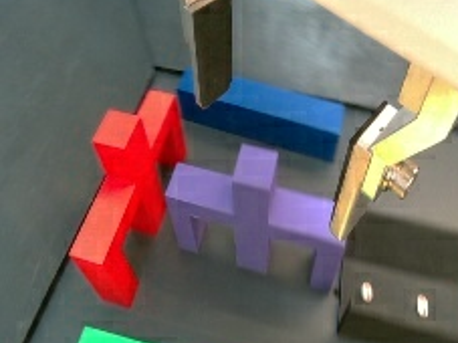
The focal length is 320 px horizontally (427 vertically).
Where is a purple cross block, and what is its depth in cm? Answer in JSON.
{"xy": [259, 212], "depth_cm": 25.4}
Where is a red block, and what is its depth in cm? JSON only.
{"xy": [128, 148], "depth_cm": 25.8}
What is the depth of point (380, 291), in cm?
29.8
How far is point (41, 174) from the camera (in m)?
0.31
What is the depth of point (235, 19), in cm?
42.0
